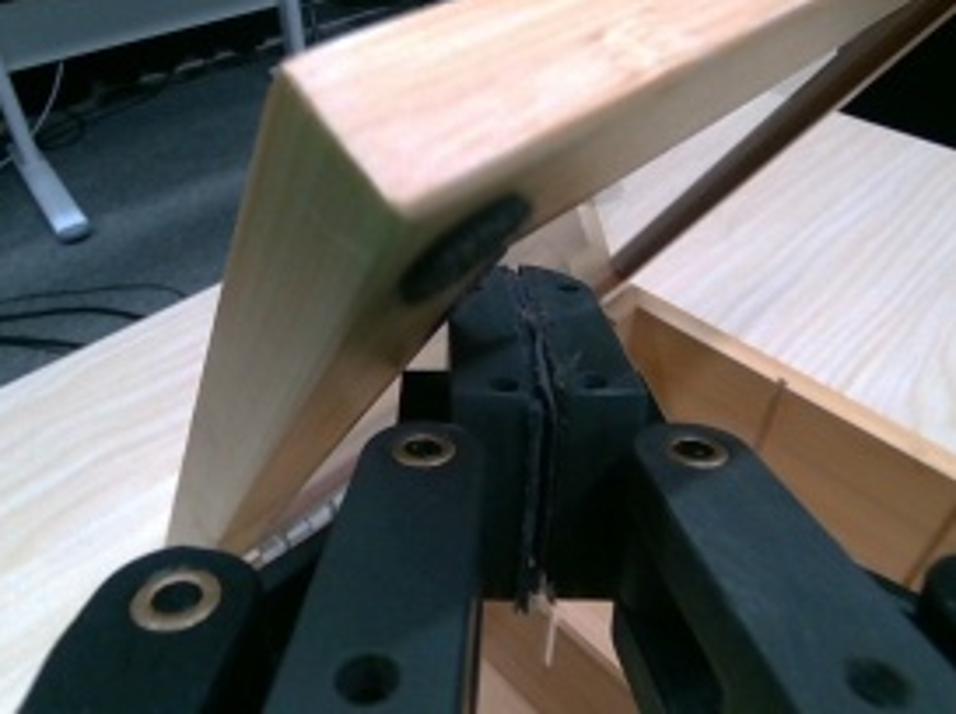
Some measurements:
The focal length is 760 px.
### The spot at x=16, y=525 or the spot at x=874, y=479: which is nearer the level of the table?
It's the spot at x=16, y=525.

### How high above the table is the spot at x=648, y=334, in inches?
It's 2.8 inches up.

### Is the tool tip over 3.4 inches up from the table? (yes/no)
yes

